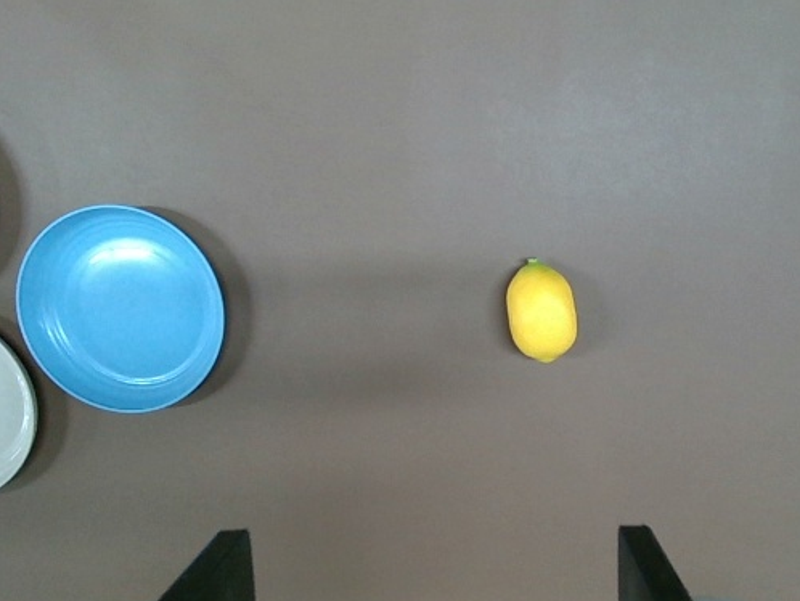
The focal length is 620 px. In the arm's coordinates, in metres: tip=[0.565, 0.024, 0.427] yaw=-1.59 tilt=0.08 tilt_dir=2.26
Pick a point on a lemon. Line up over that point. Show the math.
Lemon: at (540, 298)
Going straight down, the gripper lands at: (488, 297)
Error right in the picture ≈ 0.046 m
Error up in the picture ≈ 0.006 m
Picture right, in the arm's axes = (cos(yaw), sin(yaw)) = (cos(-1.59), sin(-1.59)) = (-0.019, -1.000)
Picture up, in the arm's axes = (-sin(yaw), cos(yaw)) = (1.000, -0.019)
Move = error right · picture right + error up · picture up = 0.046 · (-0.019, -1.000) + 0.006 · (1.000, -0.019) = (0.005, -0.046) m
New position = tip + move = (0.565, 0.024) + (0.005, -0.046) = (0.570, -0.022) m
Length of the move = √(0.005² + (-0.046)²) = 0.046 m
Lined up to begin with (within 0.02 m)? 0.046 ≥ 0.02, so no
